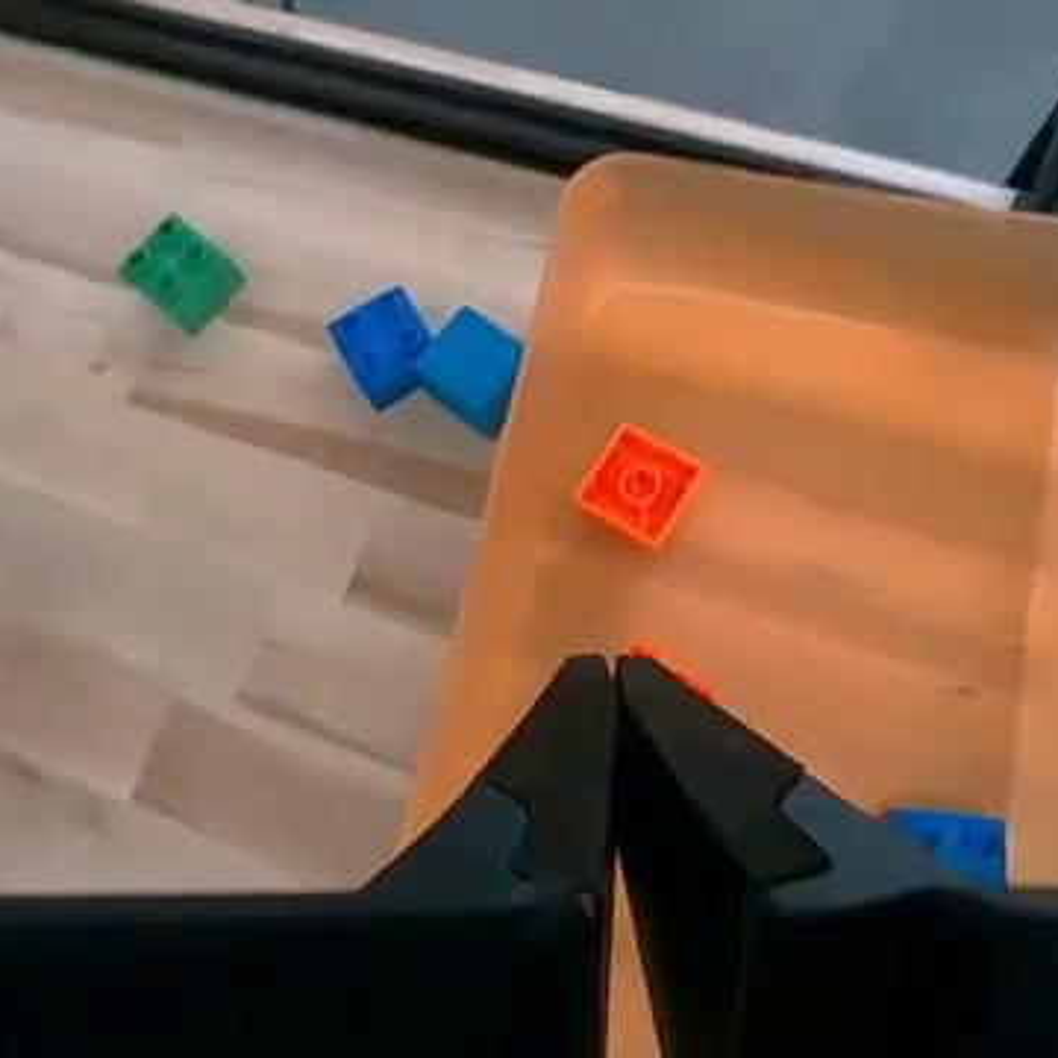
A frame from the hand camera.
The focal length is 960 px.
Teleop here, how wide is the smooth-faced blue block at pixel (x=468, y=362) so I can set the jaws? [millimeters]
33 mm
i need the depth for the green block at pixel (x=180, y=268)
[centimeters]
36.0 cm
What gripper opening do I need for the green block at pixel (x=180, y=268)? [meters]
0.036 m
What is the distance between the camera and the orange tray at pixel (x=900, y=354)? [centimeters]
34.4 cm
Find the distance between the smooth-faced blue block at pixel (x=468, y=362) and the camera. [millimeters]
327 mm
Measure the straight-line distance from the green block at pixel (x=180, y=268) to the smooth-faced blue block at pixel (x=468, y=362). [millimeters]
123 mm
